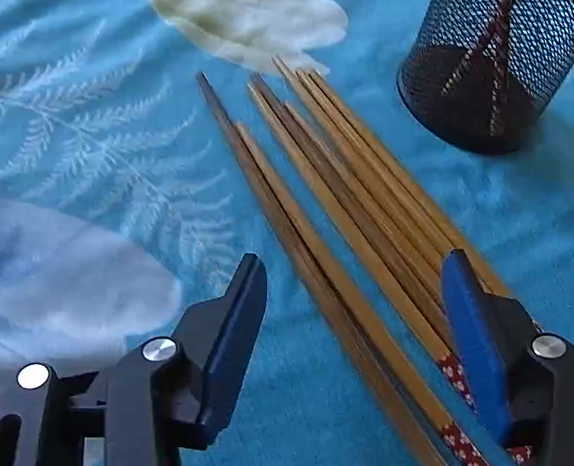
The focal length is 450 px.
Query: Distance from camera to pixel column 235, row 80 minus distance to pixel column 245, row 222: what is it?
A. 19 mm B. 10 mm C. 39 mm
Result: C. 39 mm
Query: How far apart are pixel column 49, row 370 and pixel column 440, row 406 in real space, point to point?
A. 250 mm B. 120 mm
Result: B. 120 mm
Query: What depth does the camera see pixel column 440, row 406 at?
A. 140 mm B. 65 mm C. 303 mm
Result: A. 140 mm
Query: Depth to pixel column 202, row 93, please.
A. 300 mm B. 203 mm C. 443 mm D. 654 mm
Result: B. 203 mm
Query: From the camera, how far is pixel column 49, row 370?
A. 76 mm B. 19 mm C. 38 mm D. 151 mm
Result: A. 76 mm
